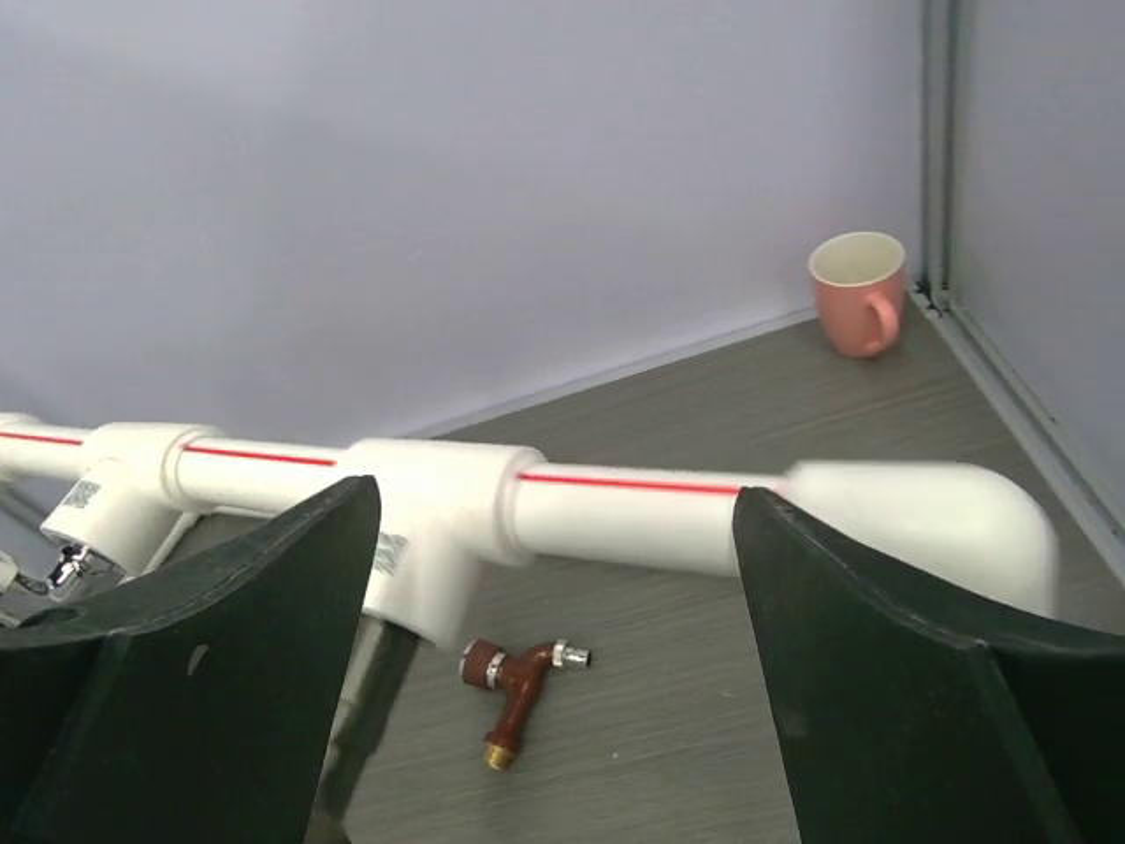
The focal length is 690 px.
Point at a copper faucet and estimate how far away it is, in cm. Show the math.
Location: (519, 691)
Edge pixels: (466, 651), (535, 705)
Span in the image = sqrt((535 - 466)^2 + (705 - 651)^2) = 88 px
Actual span: about 7.2 cm
Distance from the camera = focal length * actual span / span in the image = 690 * 7.2 / 88 = 56.5 cm
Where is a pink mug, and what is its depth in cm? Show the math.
Location: (858, 292)
Edge pixels: (857, 231), (857, 357)
Span in the image = 357 - 231 = 126 px
Actual span: about 12.2 cm
Distance from the camera = focal length * actual span / span in the image = 690 * 12.2 / 126 = 66.8 cm
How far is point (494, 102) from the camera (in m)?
0.62
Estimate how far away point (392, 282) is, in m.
0.74
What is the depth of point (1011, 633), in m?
0.07
